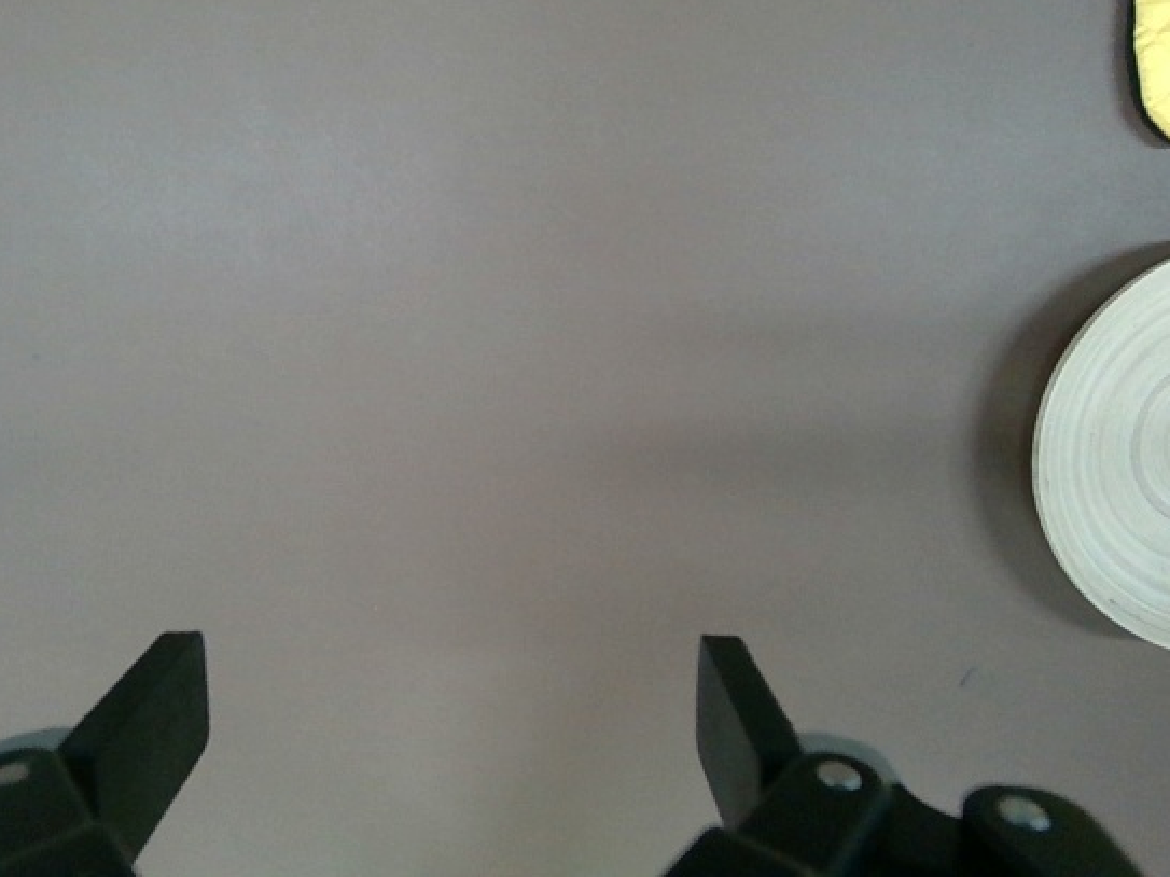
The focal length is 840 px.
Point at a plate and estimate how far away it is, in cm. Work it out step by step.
Pixel: (1112, 412)
Opposite edges: (1110, 300), (1110, 617)
Size in pixels = 617 - 300 = 317 px
True size ≈ 22.6 cm
Depth = focal length * true size / size in pixels = 840 * 22.6 / 317 = 59.9 cm
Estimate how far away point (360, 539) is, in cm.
63.9
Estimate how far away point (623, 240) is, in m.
0.60
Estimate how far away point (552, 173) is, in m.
0.59
